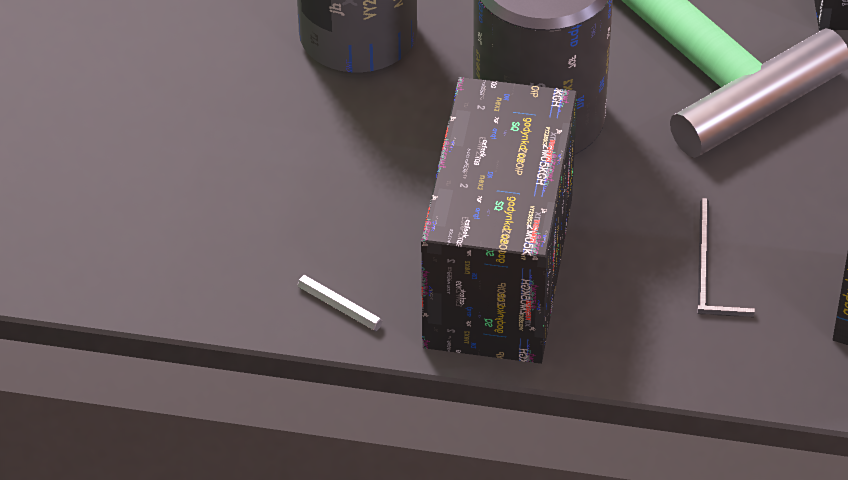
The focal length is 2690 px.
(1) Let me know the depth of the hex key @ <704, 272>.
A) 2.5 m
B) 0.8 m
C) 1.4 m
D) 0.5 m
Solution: C
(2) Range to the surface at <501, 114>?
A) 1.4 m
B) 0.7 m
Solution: A
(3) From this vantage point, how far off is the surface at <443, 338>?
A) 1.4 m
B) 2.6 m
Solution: A
